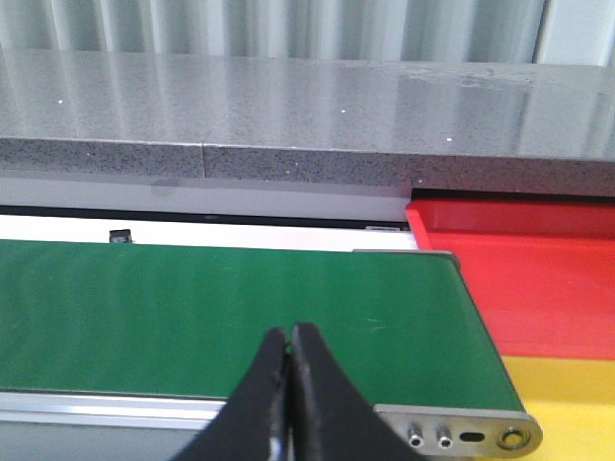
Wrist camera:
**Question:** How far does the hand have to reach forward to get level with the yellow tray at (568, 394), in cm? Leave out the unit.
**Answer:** 17.6

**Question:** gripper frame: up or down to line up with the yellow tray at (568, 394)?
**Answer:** down

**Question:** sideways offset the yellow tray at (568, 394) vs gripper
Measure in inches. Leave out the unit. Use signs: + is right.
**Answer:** 7.1

